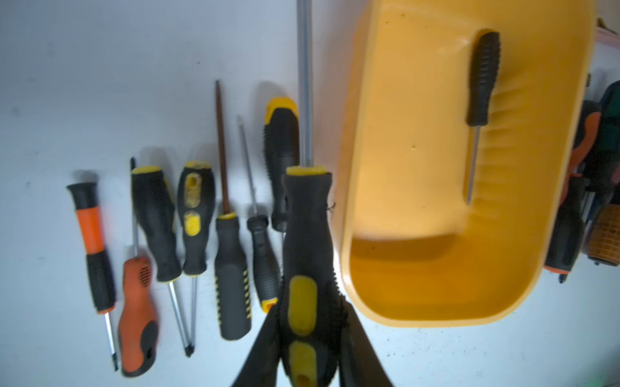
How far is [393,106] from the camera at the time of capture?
19.1 cm

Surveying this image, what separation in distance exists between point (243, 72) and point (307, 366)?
7.06 inches

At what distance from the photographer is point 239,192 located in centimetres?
18.1

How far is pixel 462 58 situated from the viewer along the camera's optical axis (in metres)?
0.196

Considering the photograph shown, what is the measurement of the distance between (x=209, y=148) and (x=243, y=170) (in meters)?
0.031

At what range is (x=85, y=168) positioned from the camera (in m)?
0.160

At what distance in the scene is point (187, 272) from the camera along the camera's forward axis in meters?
0.168

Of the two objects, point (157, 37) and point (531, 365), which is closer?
point (157, 37)

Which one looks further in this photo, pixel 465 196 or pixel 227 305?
pixel 465 196

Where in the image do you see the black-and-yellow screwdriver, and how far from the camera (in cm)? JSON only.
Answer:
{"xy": [306, 231], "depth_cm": 7.7}

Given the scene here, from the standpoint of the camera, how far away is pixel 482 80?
18.9 cm

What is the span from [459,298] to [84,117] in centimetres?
31.6

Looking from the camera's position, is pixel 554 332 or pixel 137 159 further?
pixel 554 332

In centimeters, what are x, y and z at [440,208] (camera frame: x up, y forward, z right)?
(-1.7, 21.3, 12.9)

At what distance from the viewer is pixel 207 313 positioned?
190mm

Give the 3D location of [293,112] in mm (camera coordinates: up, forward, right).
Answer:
(53, 157, -11)

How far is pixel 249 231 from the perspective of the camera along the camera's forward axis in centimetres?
18.7

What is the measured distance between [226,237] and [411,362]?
23.8cm
